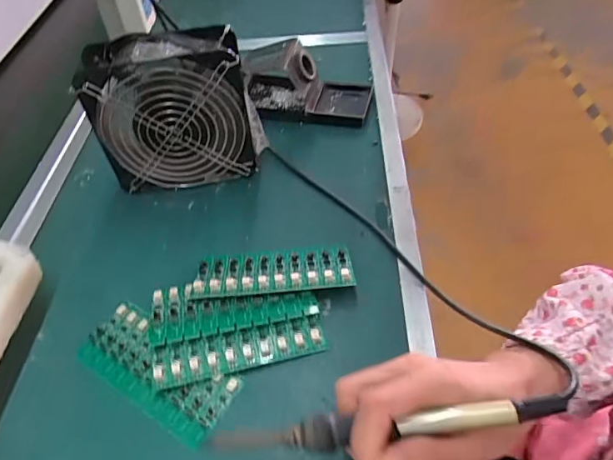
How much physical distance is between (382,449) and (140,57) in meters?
0.35

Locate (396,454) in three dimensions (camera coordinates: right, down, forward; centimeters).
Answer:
(4.7, 12.0, 25.3)

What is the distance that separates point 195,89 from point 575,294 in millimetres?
355

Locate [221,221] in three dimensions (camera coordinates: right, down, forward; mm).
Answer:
(-90, -9, 483)

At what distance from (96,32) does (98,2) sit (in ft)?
0.15

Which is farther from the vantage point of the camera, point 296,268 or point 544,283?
point 544,283

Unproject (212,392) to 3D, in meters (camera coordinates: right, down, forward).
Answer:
(-0.072, 0.125, 0.351)

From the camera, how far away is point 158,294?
0.40 meters

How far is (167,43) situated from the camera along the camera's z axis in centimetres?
40.0

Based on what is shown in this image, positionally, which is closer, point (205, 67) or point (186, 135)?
point (205, 67)

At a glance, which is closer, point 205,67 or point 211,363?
point 211,363

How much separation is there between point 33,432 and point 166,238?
0.686 ft

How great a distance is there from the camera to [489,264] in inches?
79.58

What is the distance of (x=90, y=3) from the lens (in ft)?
2.06

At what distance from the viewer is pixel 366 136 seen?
54.0 cm

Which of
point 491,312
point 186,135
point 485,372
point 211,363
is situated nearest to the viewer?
point 485,372

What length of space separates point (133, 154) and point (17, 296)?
0.575 ft

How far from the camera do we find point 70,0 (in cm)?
62.4

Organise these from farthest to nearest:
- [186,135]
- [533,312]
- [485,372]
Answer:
[186,135] > [533,312] > [485,372]

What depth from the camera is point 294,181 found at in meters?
0.50

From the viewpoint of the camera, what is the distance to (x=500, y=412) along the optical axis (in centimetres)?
25.9

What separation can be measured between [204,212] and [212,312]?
0.14 metres

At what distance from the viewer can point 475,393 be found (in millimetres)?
272
